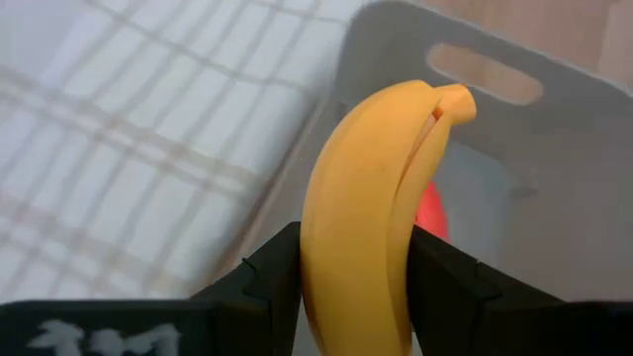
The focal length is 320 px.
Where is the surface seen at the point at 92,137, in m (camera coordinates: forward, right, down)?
(0.186, -0.132, -0.024)

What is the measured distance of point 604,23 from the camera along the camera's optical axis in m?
0.249

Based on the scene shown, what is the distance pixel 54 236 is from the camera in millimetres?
171

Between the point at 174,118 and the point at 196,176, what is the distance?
0.042 meters

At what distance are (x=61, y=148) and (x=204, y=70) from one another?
0.094 m

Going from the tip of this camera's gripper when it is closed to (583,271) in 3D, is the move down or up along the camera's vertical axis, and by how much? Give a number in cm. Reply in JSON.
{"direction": "down", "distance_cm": 2.0}

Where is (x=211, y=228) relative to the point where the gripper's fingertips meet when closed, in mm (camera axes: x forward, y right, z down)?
(60, -67, 8)

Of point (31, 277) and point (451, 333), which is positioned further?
point (31, 277)

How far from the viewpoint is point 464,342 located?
0.063 metres

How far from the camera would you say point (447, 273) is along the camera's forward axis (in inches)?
2.71

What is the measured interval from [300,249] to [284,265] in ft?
0.052

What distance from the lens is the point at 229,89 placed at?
0.202 meters

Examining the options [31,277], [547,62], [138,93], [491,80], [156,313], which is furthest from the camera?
[491,80]

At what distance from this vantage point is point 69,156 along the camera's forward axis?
0.183 metres

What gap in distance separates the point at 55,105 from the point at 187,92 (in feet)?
0.254

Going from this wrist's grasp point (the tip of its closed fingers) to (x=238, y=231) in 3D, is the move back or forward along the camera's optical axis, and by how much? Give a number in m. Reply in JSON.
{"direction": "forward", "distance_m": 0.062}

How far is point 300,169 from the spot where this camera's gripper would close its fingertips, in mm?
75

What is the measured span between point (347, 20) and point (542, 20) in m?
0.156

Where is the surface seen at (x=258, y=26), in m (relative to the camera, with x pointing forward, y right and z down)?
(0.209, -0.039, -0.101)

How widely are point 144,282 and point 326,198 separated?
12.8cm

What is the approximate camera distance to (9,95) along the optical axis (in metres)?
0.190

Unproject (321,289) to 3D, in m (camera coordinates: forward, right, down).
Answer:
(0.083, 0.001, 0.029)

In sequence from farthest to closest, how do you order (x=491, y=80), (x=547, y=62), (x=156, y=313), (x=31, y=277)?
1. (x=491, y=80)
2. (x=31, y=277)
3. (x=547, y=62)
4. (x=156, y=313)

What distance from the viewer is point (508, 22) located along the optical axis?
248 millimetres

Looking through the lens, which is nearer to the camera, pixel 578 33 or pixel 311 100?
pixel 311 100

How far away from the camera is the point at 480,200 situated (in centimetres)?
20.1

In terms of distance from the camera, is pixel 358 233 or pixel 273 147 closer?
pixel 358 233
